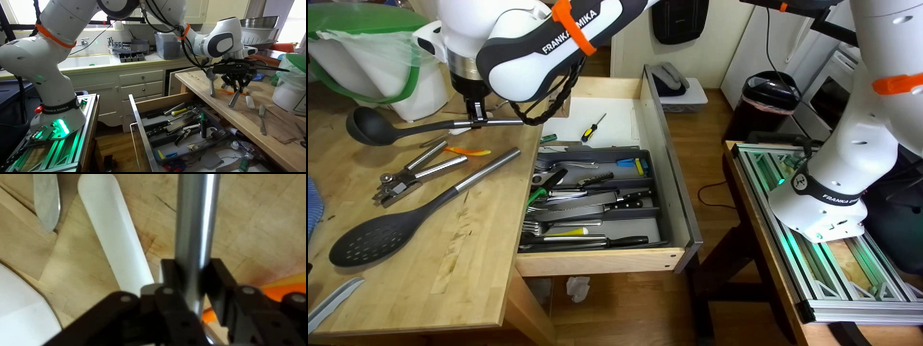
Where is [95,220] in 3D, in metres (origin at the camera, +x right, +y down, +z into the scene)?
(-0.042, -0.028, 0.209)

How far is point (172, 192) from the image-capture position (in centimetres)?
19.4

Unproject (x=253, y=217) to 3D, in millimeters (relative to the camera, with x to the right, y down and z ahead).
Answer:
(64, -27, 191)

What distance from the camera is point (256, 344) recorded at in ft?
0.325

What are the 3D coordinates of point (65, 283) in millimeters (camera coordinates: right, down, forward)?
(-83, 22, 277)

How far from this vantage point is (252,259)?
0.209m

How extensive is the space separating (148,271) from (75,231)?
0.067 metres

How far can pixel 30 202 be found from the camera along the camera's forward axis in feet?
0.756

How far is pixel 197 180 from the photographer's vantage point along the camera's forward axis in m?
0.134

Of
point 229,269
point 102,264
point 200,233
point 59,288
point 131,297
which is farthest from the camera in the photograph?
point 59,288

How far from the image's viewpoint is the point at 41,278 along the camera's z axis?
282 mm

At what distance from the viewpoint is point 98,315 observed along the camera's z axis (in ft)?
0.356

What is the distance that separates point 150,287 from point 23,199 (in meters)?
0.150

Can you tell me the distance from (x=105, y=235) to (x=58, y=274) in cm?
8.5

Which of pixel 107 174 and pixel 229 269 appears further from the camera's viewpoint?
pixel 229 269

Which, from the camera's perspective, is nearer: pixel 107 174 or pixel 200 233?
pixel 200 233

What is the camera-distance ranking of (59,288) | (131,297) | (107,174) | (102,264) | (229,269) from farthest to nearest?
(59,288) → (102,264) → (229,269) → (107,174) → (131,297)

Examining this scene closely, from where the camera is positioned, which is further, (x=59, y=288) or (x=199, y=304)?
(x=59, y=288)

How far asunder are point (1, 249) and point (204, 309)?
195 millimetres

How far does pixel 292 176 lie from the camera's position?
17.1 centimetres

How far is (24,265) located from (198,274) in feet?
0.619

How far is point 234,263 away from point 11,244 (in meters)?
0.196

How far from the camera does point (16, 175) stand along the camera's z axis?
218mm
